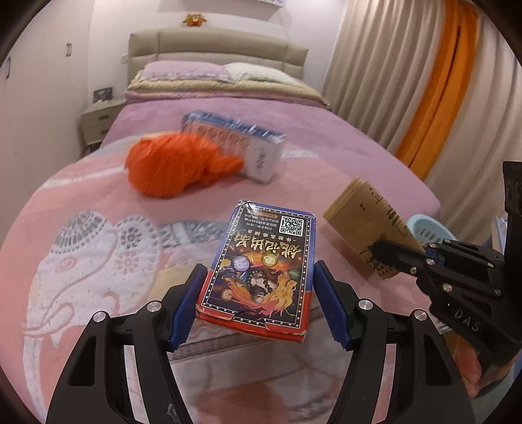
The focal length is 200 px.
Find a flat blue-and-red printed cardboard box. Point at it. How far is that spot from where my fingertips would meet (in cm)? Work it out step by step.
Where the fingertips would meet: at (261, 268), depth ≈ 13.1 cm
Flat blue-and-red printed cardboard box: at (261, 268), depth ≈ 11.2 cm
Ahead = object depth - fingertip depth = 11.2 - 13.1 = -1.9 cm
Right of the fingertips ≈ 0.0 cm
Down from the fingertips ≈ -0.5 cm
Total distance = √(ahead² + right² + down²) = √((-1.9)² + 0.0² + (-0.5)²) = 2.0 cm
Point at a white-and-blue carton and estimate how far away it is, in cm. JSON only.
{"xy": [240, 147], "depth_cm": 22.4}
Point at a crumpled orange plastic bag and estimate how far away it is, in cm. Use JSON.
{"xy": [172, 166], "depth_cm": 17.6}
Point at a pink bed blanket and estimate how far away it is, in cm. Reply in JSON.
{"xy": [98, 202], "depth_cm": 17.2}
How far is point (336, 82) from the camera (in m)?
2.006
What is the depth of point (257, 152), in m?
0.223
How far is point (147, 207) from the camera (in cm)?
18.6
